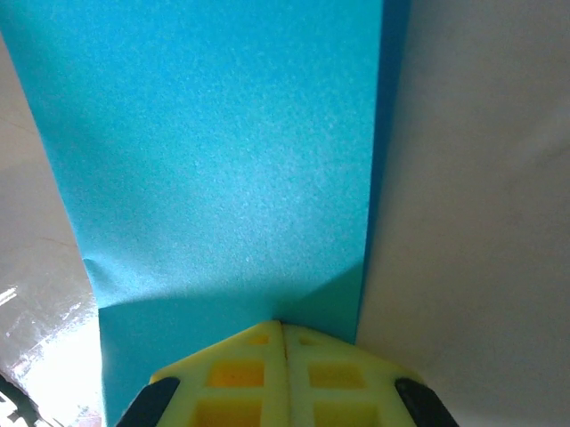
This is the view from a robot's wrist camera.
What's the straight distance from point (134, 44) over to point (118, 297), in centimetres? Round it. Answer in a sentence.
From point (134, 44) to point (118, 297) it is 9 centimeters.
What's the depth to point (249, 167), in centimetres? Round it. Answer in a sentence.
The distance from the camera to point (249, 167) is 7 centimeters.
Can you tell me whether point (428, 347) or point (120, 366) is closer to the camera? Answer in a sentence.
Checking point (428, 347) against point (120, 366), the one with less depth is point (428, 347).
